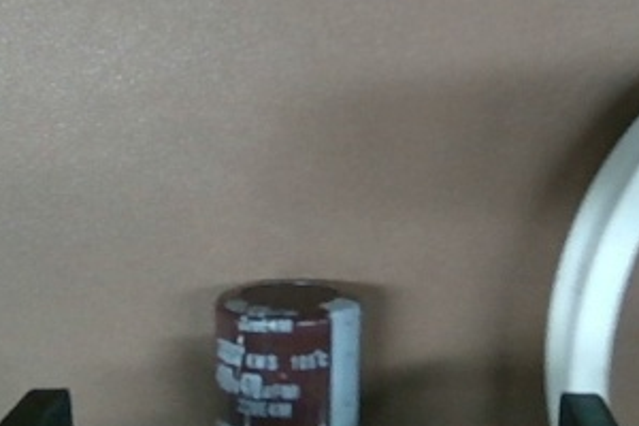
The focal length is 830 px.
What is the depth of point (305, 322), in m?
0.157
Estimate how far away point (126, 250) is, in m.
0.184
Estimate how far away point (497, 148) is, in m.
0.180
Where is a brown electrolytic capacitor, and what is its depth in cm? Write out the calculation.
Pixel: (286, 412)
Endpoints: (220, 411), (358, 415)
Apparent span = sqrt((358 - 220)^2 + (415 - 411)^2) = 138 px
Physical span: about 2.7 cm
Depth = focal length * physical span / apparent span = 830 * 2.7 / 138 = 16.2 cm
